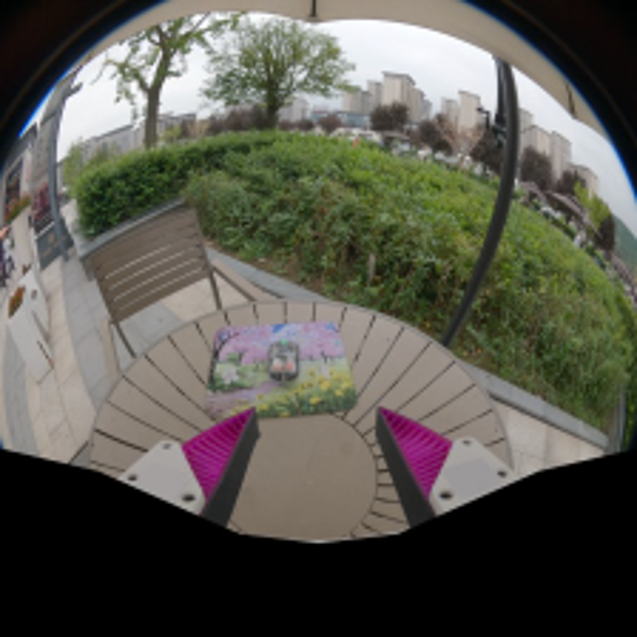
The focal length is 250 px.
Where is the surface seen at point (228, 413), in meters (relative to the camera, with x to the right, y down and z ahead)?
(-0.154, 0.165, 0.386)

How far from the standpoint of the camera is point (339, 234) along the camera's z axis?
1818 millimetres

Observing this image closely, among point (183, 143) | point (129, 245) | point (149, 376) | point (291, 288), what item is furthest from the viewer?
point (183, 143)

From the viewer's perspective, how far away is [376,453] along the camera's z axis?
0.354 meters

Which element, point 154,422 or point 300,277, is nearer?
point 154,422

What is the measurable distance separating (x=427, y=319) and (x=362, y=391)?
4.669 ft

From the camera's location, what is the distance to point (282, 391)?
43.0cm

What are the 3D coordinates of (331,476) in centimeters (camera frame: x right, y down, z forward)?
(1.9, 24.2, 32.3)

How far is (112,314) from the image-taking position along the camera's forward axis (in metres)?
0.704

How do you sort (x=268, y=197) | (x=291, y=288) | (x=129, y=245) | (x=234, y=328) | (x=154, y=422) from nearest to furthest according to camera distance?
(x=154, y=422) → (x=234, y=328) → (x=129, y=245) → (x=291, y=288) → (x=268, y=197)

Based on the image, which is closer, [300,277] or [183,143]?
[300,277]

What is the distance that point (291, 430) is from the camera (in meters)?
0.378

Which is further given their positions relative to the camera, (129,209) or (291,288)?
(129,209)

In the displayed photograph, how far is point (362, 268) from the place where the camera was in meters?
1.821

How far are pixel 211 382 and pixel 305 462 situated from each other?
22.5 cm

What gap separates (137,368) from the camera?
422mm

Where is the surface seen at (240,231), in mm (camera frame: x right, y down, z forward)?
(-754, -824, 2213)

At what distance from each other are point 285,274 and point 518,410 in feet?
7.039

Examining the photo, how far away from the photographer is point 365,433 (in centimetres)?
38.1

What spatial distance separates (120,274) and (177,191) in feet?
9.453

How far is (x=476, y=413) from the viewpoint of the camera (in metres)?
0.400

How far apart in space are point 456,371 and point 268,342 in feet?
1.363

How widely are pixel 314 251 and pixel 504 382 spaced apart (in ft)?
5.862
